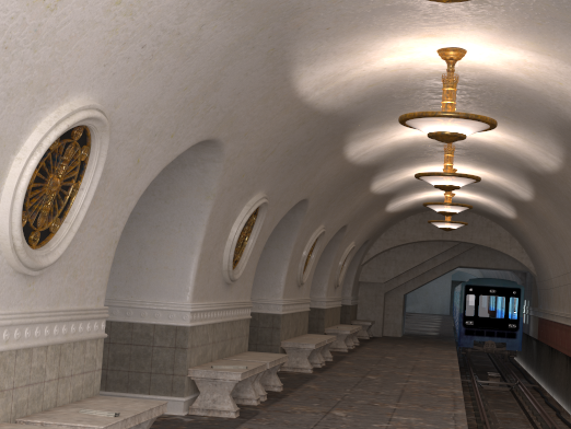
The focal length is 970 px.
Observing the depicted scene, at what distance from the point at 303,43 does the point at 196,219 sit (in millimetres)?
2852

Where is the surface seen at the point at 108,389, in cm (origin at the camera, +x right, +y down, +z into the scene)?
(-195, 194, 1089)

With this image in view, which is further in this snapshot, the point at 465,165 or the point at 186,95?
the point at 465,165

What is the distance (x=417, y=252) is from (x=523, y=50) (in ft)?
67.5

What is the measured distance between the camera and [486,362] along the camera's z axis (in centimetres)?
3805

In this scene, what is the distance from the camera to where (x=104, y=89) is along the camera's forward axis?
660 centimetres

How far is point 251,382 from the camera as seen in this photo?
39.4ft

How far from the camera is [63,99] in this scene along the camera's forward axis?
6177 mm

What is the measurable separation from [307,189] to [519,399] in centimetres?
1216

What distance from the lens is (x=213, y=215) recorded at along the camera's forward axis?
10.8 m

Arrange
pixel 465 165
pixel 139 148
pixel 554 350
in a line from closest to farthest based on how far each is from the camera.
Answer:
pixel 139 148 < pixel 465 165 < pixel 554 350

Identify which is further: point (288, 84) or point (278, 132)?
point (278, 132)

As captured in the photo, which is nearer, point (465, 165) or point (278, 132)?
point (278, 132)

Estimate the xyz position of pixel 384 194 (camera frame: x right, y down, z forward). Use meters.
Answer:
(2.18, -0.44, 21.23)

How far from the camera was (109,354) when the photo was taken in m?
10.9

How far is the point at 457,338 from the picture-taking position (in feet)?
115

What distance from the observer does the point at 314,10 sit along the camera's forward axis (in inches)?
311

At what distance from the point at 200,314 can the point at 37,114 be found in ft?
18.3

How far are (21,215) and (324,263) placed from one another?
54.9ft

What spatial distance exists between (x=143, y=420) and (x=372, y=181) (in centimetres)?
1169

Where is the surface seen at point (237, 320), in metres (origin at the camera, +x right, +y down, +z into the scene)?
(-0.64, 1.43, 13.18)

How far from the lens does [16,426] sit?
20.6 ft

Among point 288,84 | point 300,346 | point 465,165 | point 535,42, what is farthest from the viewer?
point 465,165
